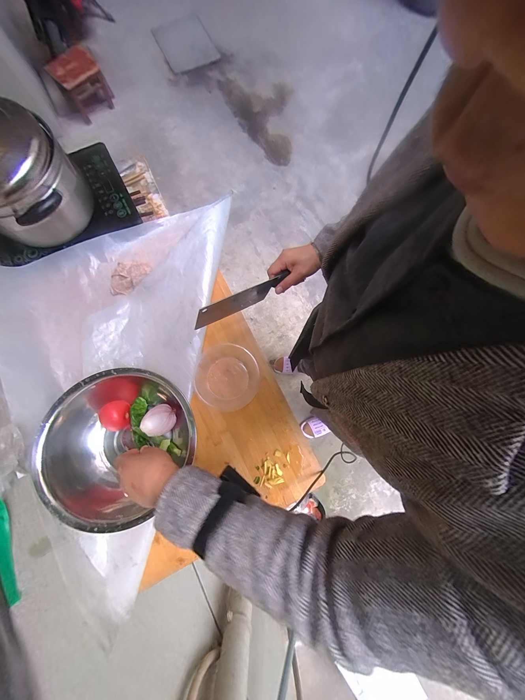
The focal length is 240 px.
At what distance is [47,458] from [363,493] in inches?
55.69

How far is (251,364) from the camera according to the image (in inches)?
22.19

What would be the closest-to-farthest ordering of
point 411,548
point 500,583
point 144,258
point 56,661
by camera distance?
point 500,583 → point 411,548 → point 56,661 → point 144,258

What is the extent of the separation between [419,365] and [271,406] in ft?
1.448

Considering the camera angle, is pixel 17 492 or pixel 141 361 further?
pixel 141 361

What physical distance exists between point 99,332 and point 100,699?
24.87 inches

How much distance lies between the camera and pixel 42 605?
0.360 meters

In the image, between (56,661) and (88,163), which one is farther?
(88,163)

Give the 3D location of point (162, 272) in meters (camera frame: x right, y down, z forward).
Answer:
(-0.243, -0.189, 0.582)

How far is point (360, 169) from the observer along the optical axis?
1768 mm

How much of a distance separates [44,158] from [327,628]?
79.5 cm

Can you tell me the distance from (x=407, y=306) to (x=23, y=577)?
0.620 metres

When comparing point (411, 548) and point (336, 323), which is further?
point (336, 323)

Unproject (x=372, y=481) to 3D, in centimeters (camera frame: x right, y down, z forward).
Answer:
(60.4, 72.8, 132.2)

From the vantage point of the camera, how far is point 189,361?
0.555 metres

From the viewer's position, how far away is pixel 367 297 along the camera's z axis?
209mm

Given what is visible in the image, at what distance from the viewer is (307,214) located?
5.657ft

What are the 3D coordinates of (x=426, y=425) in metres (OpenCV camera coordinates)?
(0.110, 0.051, 0.161)

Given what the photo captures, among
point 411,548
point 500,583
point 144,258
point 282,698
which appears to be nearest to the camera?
point 500,583

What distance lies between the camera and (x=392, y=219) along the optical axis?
0.212 m

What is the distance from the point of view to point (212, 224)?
57.6cm

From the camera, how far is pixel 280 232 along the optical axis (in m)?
1.686

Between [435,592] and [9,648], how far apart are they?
1.715 feet
